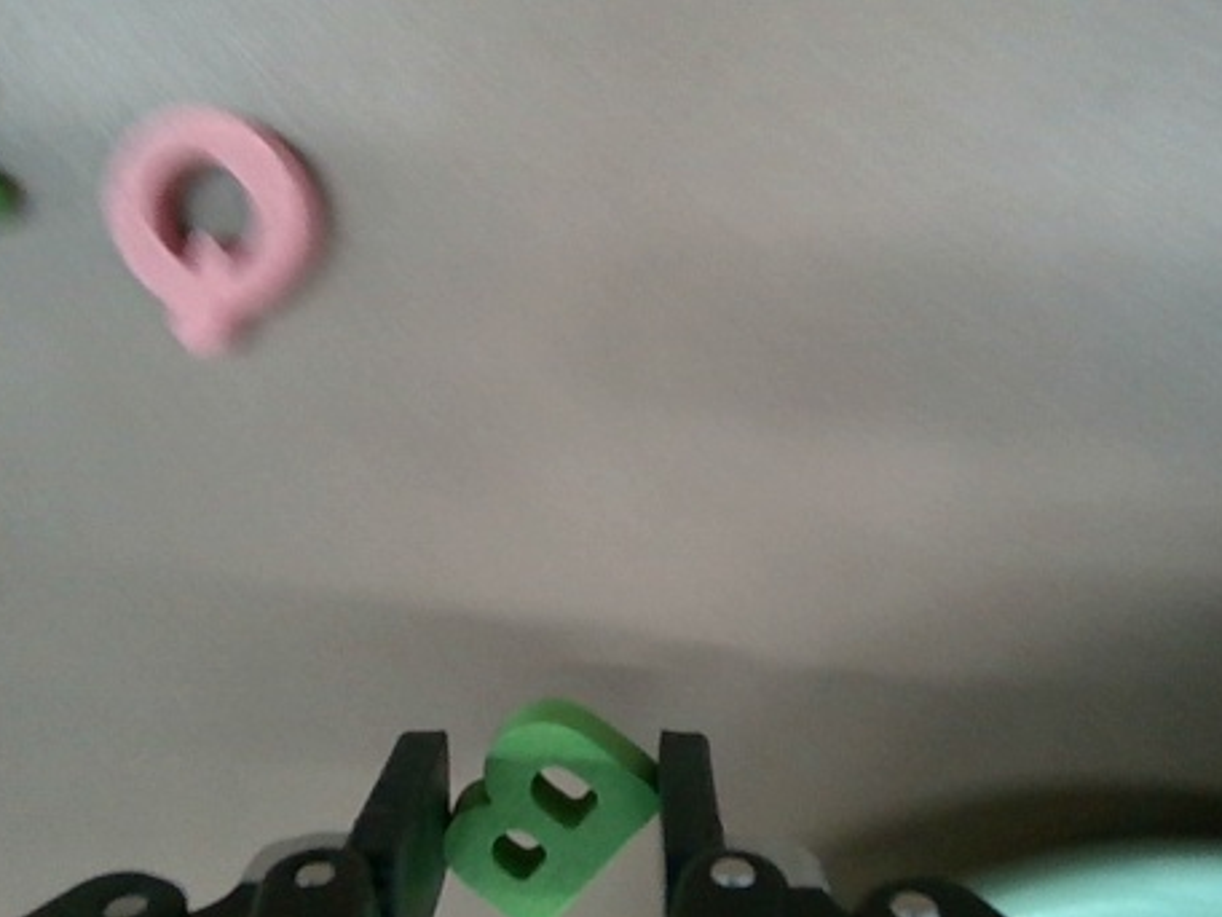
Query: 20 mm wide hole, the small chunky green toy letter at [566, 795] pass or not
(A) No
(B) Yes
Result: (A) No
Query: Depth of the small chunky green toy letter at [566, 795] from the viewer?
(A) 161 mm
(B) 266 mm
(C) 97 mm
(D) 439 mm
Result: (A) 161 mm
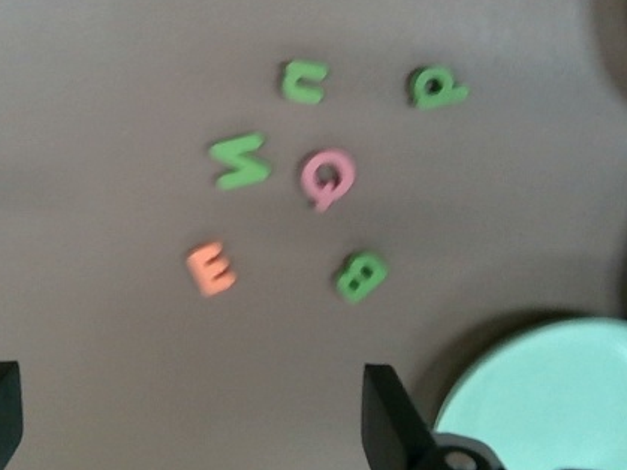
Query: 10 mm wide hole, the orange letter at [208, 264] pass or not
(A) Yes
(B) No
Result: (B) No
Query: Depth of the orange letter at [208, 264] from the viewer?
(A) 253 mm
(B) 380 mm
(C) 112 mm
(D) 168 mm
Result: (B) 380 mm
